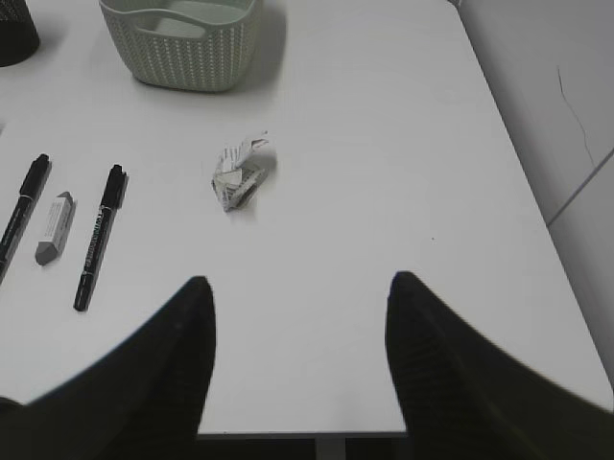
**Going to the eraser and then back again, does the gripper move rightward first, in the camera's view?**
no

**If the gripper is at the image centre, which way, right or left, must it move in the image to get away from the eraser?**
right

**Is the basket seen at (193, 45) most distant from the left or right edge of the photo?**
right

